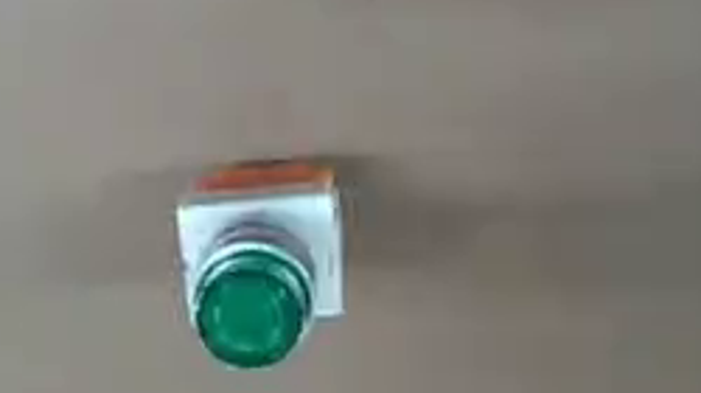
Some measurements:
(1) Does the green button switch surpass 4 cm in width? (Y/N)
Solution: N
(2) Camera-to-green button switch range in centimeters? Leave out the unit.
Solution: 22.0
